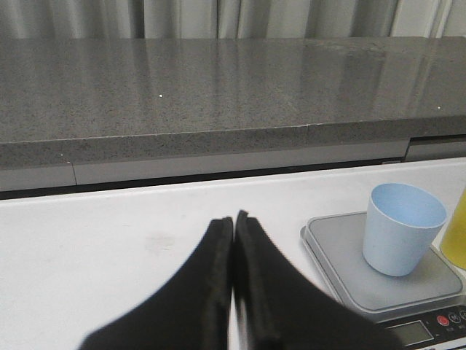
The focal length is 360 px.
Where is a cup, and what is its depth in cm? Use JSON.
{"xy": [402, 238], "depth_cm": 35.6}
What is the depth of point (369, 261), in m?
0.404
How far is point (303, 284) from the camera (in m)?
0.078
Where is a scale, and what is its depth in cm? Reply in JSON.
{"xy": [419, 305], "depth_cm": 36.9}
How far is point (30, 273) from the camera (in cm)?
42.7
